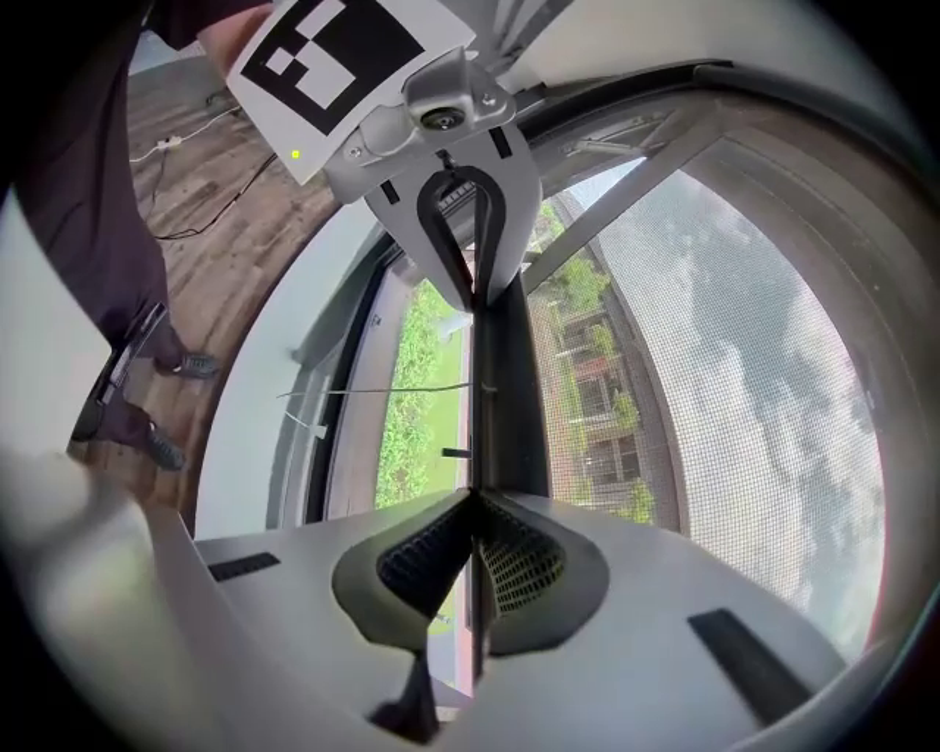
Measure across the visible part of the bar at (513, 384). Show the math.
Actual size ≈ 3.9 cm
Endpoints: (475, 384), (538, 384)
Apparent size = 538 − 475 = 63 px
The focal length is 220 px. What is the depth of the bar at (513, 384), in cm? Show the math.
Depth = focal length × actual size / apparent size = 220 × 3.9 / 63 = 13.6 cm
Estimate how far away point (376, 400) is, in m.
0.406
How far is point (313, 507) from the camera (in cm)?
25.1
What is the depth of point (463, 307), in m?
0.156
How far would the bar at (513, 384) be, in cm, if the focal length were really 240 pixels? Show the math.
Depth = focal length × actual size / apparent size = 240 × 3.9 / 63 = 14.9 cm
